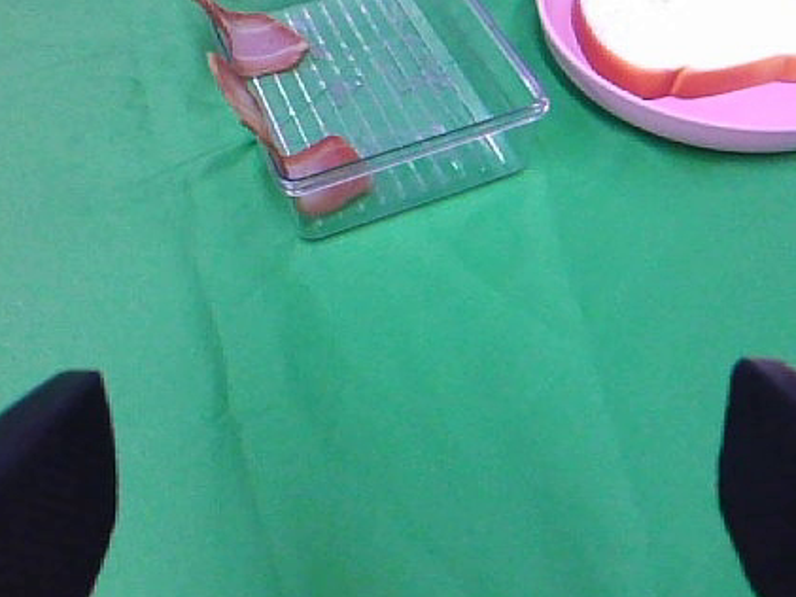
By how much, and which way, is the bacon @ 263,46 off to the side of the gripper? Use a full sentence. Lining my fingers up with the bacon @ 263,46 takes a sideways move of 80 mm left.
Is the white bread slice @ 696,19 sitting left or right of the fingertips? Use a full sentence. With the gripper as reference, the white bread slice @ 696,19 sits to the right.
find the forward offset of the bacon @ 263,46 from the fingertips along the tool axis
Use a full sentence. Measured along the approach axis, the fingertips are short of the bacon @ 263,46 by 423 mm.
